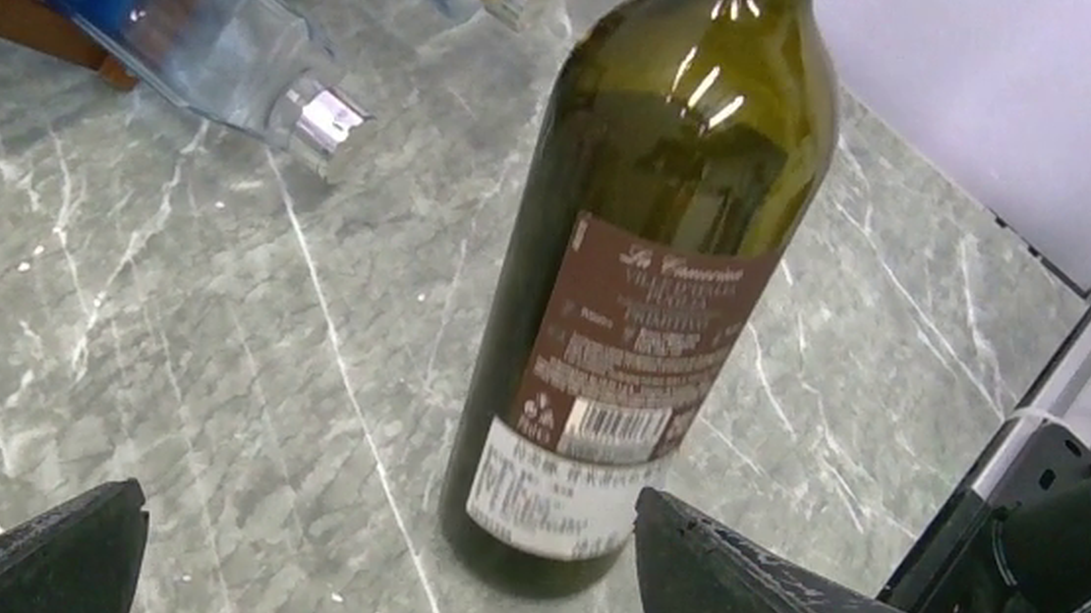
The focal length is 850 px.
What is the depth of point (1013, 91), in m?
0.565
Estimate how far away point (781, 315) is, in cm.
47.4
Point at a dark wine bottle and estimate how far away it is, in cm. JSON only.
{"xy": [687, 126], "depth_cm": 19.5}
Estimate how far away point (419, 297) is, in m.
0.416
